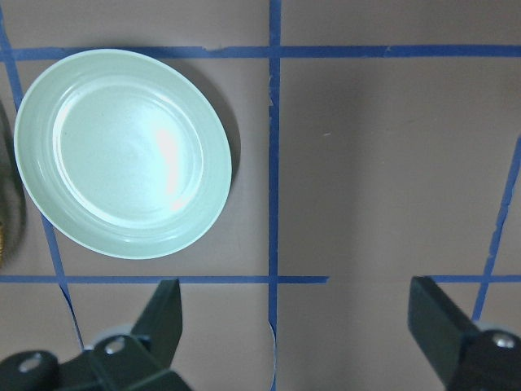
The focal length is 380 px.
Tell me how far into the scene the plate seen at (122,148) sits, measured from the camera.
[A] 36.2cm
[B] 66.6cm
[A] 36.2cm
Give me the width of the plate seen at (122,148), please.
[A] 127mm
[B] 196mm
[B] 196mm
